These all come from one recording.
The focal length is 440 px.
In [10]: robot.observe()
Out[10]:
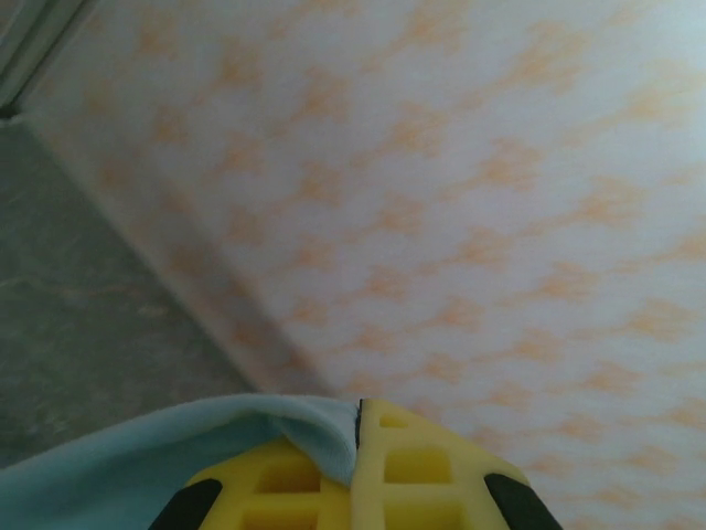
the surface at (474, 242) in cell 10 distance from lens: 456 mm.
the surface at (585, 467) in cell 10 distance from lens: 586 mm.
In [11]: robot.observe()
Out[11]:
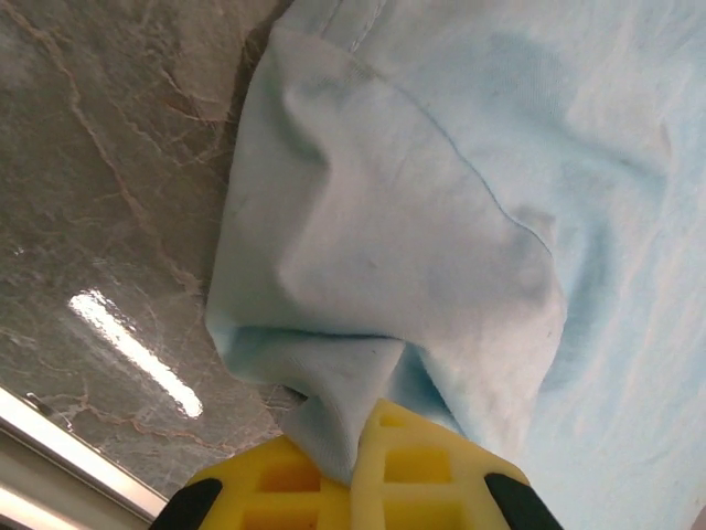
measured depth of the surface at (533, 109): 136 mm.
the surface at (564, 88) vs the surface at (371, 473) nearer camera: The surface at (371, 473).
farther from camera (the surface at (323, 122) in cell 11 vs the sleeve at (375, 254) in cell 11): The sleeve at (375, 254) in cell 11.
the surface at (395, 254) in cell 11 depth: 134 mm.
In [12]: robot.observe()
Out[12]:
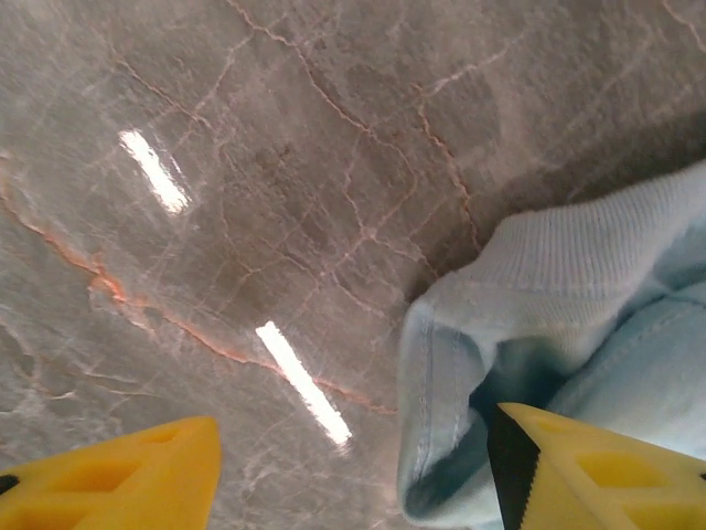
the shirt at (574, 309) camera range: 88 mm.
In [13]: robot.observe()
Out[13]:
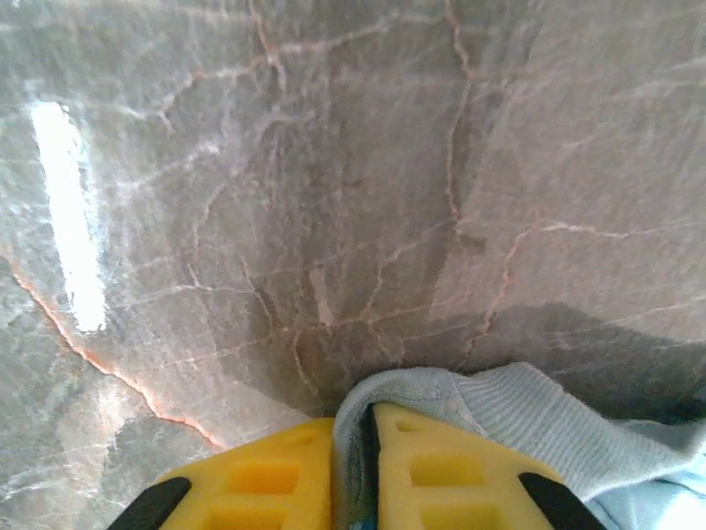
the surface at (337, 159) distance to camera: 61 mm.
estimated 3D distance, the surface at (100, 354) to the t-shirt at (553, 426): 87 mm.
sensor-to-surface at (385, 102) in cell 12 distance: 90 mm.
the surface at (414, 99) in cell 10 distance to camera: 398 mm.
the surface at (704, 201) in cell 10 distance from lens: 368 mm.
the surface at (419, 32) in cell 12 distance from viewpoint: 85 mm.
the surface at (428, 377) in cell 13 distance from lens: 87 mm.
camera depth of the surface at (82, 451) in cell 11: 123 mm.
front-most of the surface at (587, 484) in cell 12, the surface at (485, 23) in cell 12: The surface at (587, 484) in cell 12.
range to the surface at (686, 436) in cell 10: 506 mm.
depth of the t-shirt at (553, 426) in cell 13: 86 mm.
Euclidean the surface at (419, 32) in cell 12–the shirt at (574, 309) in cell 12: 64 mm.
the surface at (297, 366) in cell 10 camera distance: 651 mm.
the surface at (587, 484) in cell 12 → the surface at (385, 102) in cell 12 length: 76 mm.
